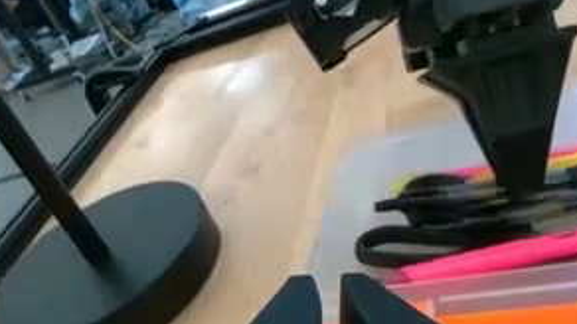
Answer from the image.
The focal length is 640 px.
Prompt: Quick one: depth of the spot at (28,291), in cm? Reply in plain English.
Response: From where the picture was taken, the spot at (28,291) is about 39.9 centimetres away.

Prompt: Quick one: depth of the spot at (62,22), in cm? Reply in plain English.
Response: From where the picture was taken, the spot at (62,22) is about 415.8 centimetres away.

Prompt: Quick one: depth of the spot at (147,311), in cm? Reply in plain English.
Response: From where the picture was taken, the spot at (147,311) is about 35.2 centimetres away.

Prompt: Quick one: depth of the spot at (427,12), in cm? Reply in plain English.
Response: From where the picture was taken, the spot at (427,12) is about 26.9 centimetres away.

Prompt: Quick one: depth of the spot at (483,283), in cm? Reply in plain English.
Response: From where the picture was taken, the spot at (483,283) is about 24.2 centimetres away.

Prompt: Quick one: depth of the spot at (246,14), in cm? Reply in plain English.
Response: From where the picture was taken, the spot at (246,14) is about 77.9 centimetres away.

